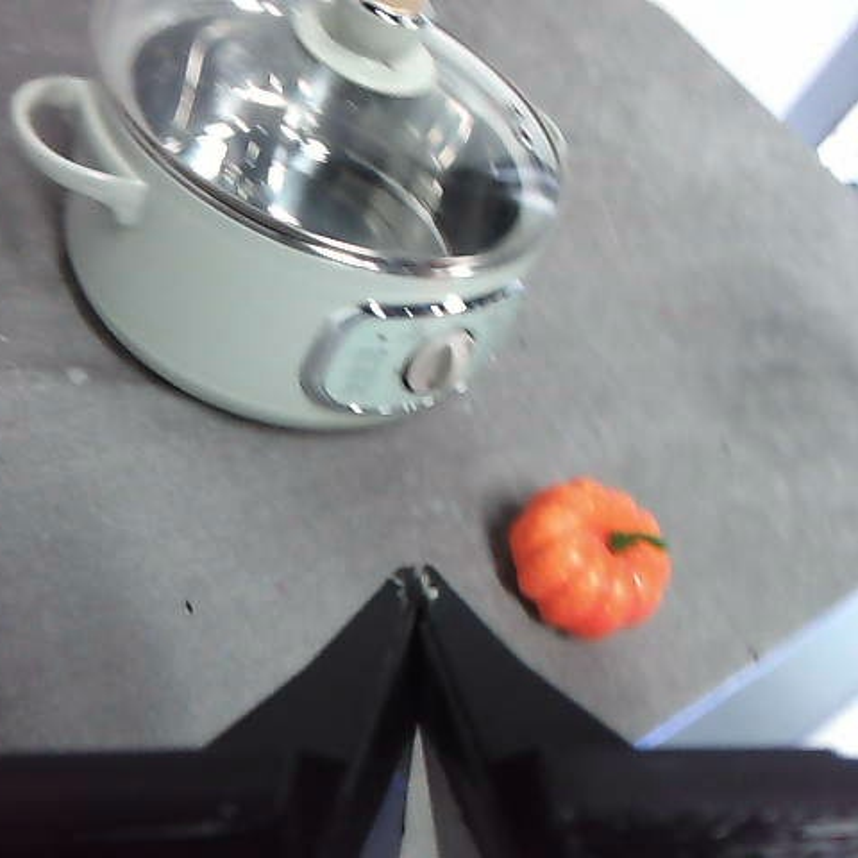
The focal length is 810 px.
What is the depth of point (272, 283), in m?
0.347
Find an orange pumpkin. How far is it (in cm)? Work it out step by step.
Location: (590, 553)
Opposite edges: (563, 482), (615, 629)
Size in pixels = sqrt((615 - 563)^2 + (629 - 482)^2) = 156 px
Actual size: about 8.0 cm
Depth = focal length * actual size / size in pixels = 810 * 8.0 / 156 = 41.5 cm
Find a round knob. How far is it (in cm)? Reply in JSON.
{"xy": [440, 361], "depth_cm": 39.2}
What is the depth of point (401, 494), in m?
0.451
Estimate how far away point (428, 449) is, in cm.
47.8
